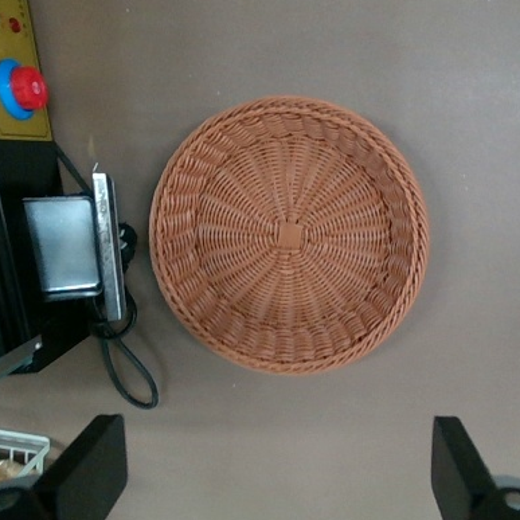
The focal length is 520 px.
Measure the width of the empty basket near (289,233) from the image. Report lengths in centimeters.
28.7 centimeters
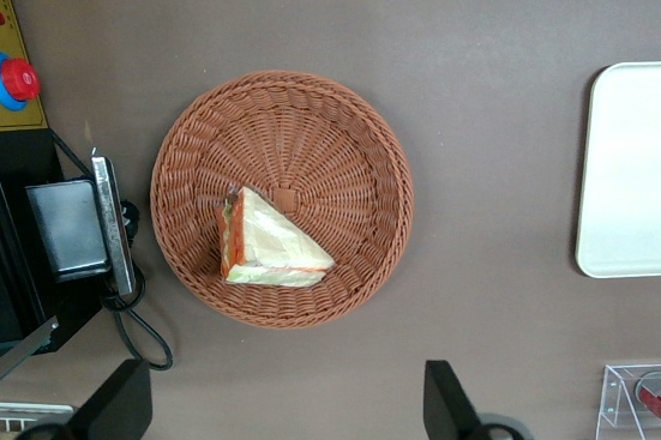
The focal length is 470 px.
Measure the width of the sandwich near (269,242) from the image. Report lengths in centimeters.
12.1 centimeters
